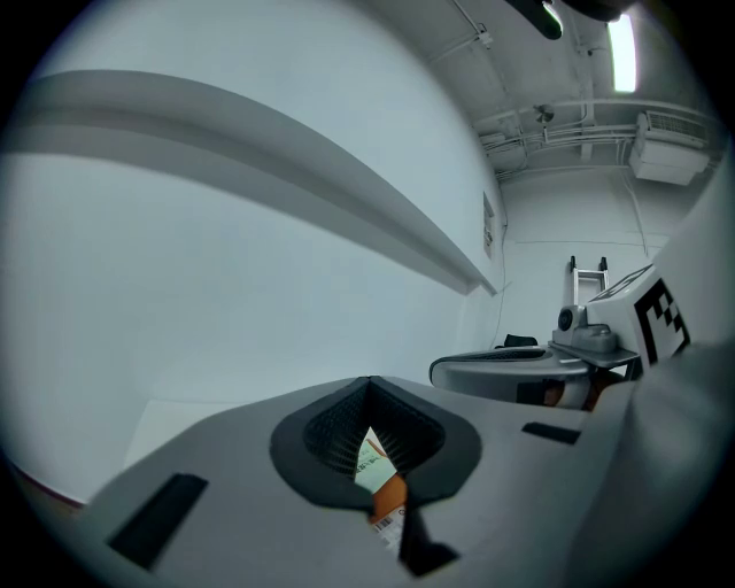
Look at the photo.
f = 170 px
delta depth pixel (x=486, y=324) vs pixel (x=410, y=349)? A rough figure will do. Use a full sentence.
Behind pixel (x=410, y=349), at a greater camera distance, sits pixel (x=486, y=324), by 817 millimetres.
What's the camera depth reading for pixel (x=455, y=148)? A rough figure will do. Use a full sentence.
From the viewpoint of this photo, pixel (x=455, y=148) is 876 millimetres away.
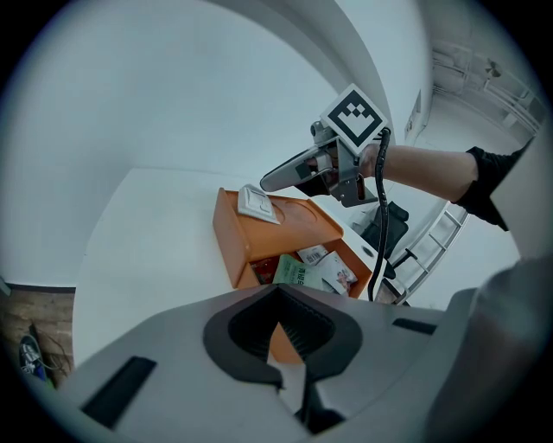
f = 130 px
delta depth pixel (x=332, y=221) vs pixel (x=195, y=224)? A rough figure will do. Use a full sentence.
Behind pixel (x=195, y=224), at a greater camera distance, sits pixel (x=332, y=221), by 73 millimetres.
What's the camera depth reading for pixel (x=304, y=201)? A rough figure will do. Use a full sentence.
From the viewpoint of this photo, pixel (x=304, y=201) is 352 millimetres away.
